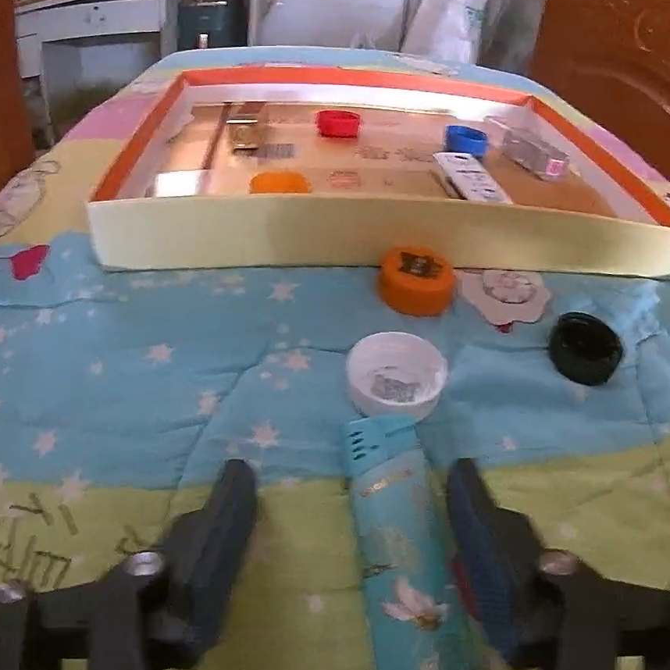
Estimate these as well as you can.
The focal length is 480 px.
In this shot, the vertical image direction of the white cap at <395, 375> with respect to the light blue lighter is up.
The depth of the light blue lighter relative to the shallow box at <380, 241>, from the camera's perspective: closer.
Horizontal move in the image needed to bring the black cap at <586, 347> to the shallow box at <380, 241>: left.
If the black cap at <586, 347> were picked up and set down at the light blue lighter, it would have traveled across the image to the left.
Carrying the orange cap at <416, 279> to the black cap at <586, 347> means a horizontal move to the right in the frame.
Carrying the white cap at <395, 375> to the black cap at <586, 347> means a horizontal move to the right in the frame.
